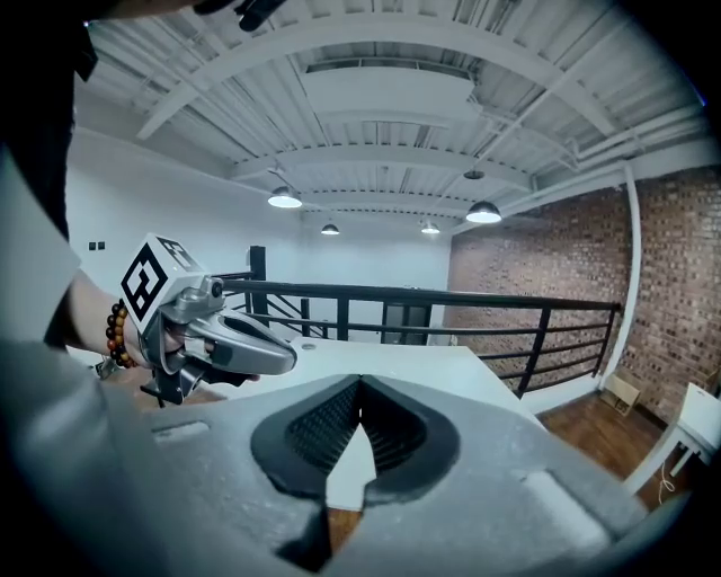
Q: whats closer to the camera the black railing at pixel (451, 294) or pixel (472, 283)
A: Looks like the black railing at pixel (451, 294).
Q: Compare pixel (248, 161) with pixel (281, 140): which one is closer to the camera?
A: Pixel (281, 140), by the look of it.
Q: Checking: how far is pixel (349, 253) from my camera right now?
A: It's about 625 cm away.
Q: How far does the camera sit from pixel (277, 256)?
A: Roughly 475 cm from the viewpoint.
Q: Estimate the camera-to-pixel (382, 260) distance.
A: About 626 cm.
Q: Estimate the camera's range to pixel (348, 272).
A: Estimated at 635 cm.
